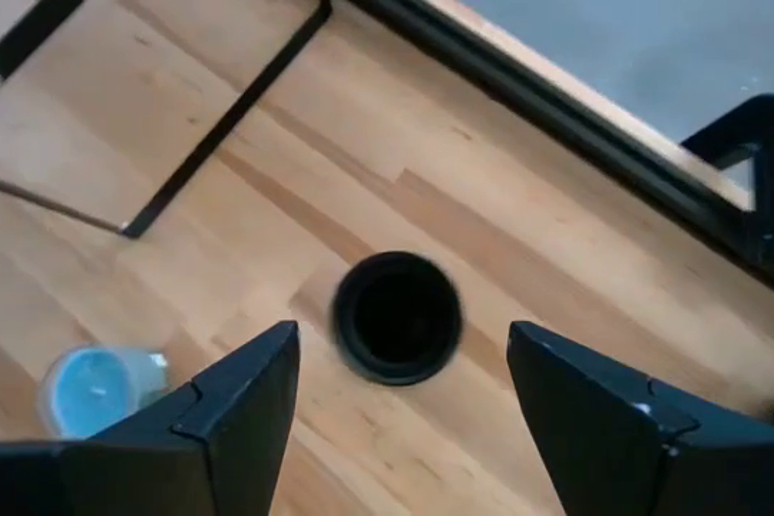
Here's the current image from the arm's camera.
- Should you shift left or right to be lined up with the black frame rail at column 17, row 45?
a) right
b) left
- b
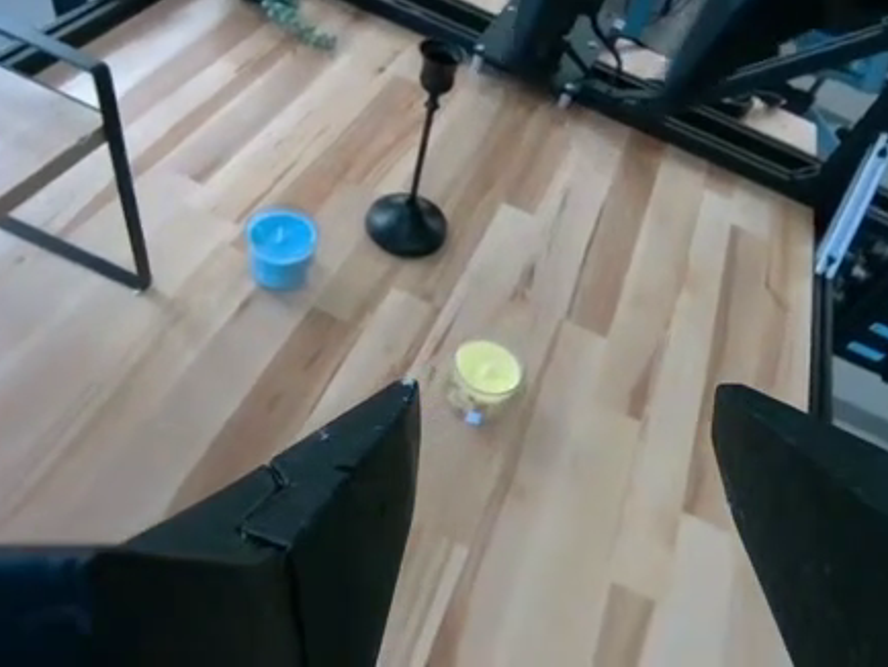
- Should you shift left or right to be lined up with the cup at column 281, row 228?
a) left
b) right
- a
